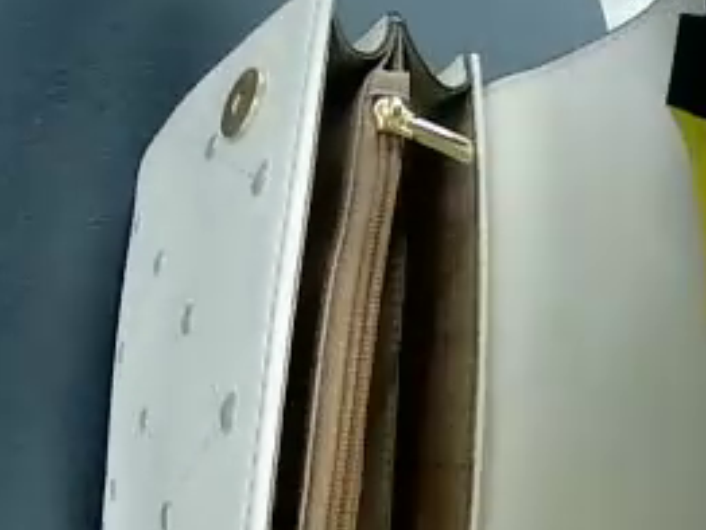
Query: Compare pixel (x=278, y=351) with pixel (x=82, y=356): which one is closer to the camera? Reply in plain English.
Result: Pretty sure it's pixel (x=278, y=351).
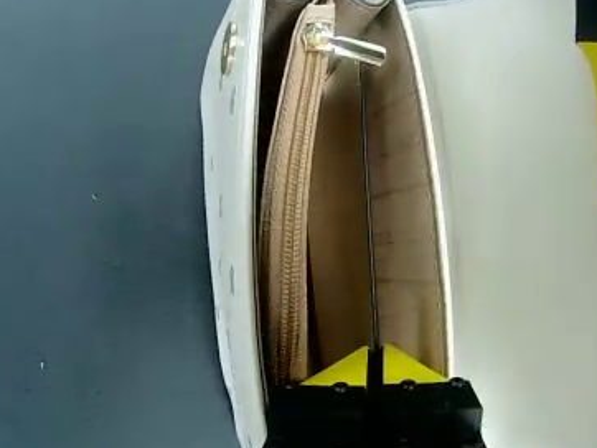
Query: Compare pixel (x=429, y=412) with pixel (x=150, y=289): which one is closer to the camera? Reply in plain English.
Result: Pretty sure it's pixel (x=429, y=412).
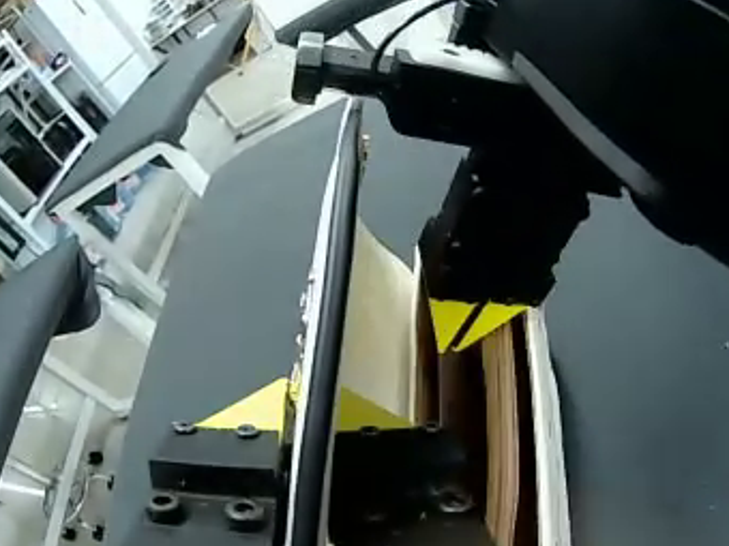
Query: Compare pixel (x=213, y=52) with pixel (x=187, y=476): which one is closer to the camera? Reply in plain English.
Result: Pretty sure it's pixel (x=187, y=476).
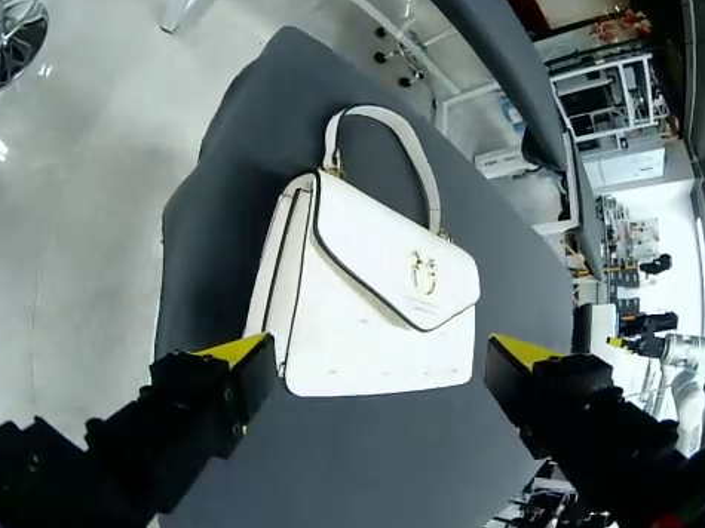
Query: Compare pixel (x=600, y=180) with pixel (x=497, y=163): which one is closer to the camera? Reply in plain English.
Result: Pretty sure it's pixel (x=497, y=163).
